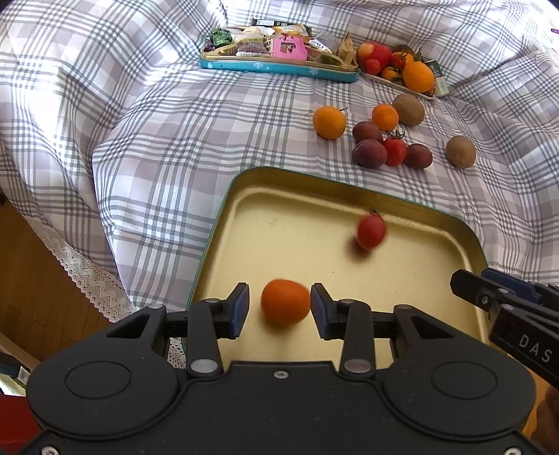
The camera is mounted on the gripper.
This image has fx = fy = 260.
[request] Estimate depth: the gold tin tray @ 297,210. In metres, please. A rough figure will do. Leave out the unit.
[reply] 0.27
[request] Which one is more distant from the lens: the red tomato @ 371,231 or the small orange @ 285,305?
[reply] red tomato
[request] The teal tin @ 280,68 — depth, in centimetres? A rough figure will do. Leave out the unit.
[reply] 40
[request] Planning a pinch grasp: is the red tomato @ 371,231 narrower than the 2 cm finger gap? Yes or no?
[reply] no
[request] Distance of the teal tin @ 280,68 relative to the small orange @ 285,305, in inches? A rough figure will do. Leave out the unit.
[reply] 16
